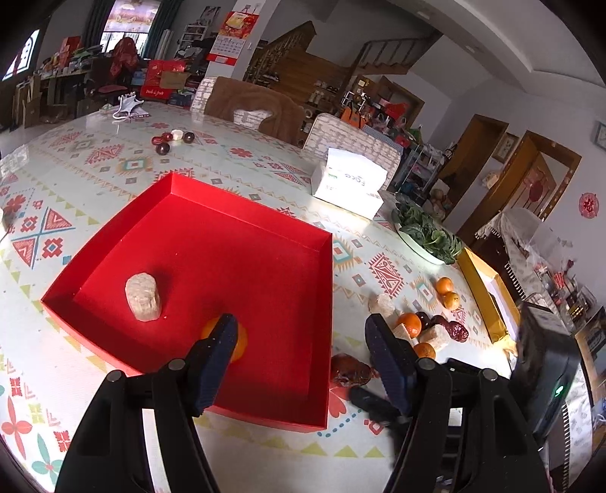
the camera and the point at (191, 430) less than 10 cm apart? Yes or no?
yes

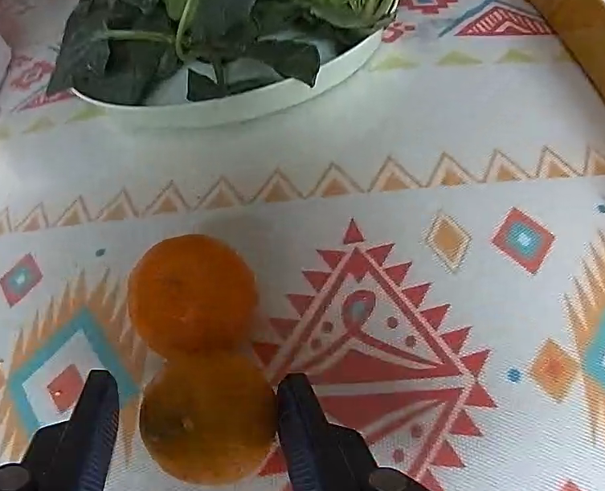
the camera and the point at (279, 125) less than 10 cm apart? Yes or no?
no

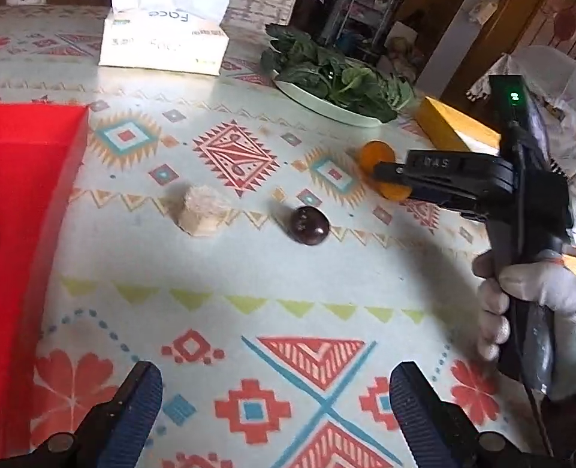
the camera and the point at (460, 130) less than 100 cm apart? Yes or no?
yes

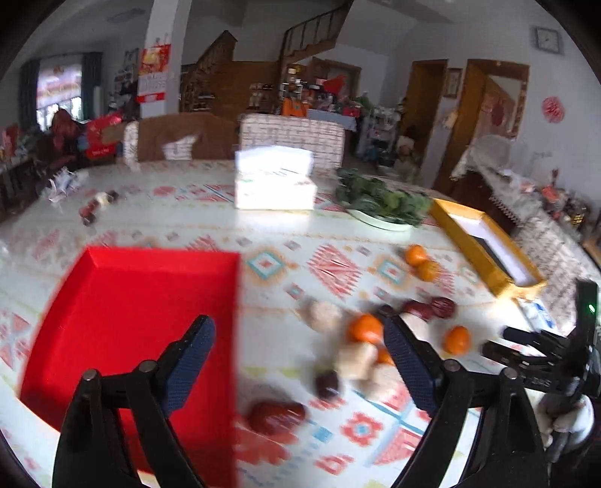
the camera and the point at (403, 121) less than 600 cm apart? Yes or no?
yes

